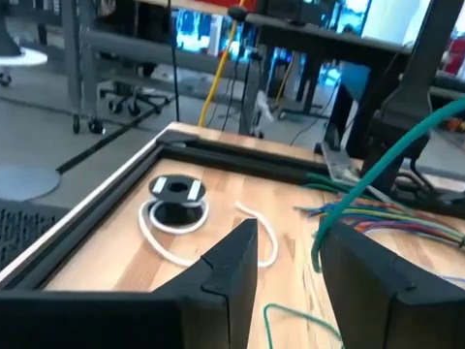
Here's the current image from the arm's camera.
How wide is the black flat-flanged spool at [175, 189], so I know how far to open the claw? (Unit: inches)

1.9in

Report the depth value at the black flat-flanged spool at [175, 189]. (Unit: inches)

15.1in

